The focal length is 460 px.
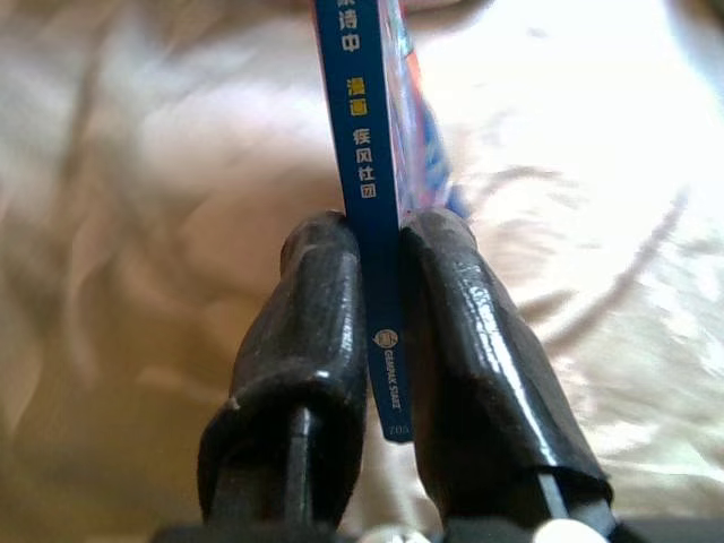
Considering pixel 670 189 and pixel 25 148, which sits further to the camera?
pixel 670 189

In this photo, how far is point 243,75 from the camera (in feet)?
0.593

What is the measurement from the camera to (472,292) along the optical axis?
0.064 m

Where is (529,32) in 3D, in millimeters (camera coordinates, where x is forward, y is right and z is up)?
(308, 118, 163)

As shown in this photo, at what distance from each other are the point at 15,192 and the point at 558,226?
236 millimetres

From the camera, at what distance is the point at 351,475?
0.224ft

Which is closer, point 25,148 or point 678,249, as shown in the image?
point 25,148

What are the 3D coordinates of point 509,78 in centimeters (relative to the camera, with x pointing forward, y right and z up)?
(27.6, 9.3, 11.7)

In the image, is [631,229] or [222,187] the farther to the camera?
[631,229]

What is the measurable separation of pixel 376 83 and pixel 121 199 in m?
0.107

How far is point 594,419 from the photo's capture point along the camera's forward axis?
0.207 m

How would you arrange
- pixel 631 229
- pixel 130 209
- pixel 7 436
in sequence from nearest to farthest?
pixel 7 436
pixel 130 209
pixel 631 229

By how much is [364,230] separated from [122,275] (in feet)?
0.304

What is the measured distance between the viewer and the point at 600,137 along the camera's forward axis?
301 mm

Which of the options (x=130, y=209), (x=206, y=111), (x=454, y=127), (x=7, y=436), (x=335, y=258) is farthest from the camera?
(x=454, y=127)

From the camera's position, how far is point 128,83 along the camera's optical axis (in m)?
0.158

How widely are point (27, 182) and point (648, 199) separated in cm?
33.3

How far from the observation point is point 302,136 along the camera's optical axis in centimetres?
18.2

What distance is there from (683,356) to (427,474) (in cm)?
25.2

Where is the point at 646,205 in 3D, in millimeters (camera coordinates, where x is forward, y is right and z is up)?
(292, 188, 41)

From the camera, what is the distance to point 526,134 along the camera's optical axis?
26.3 cm

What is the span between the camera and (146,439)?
130 millimetres

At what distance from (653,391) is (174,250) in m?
0.239
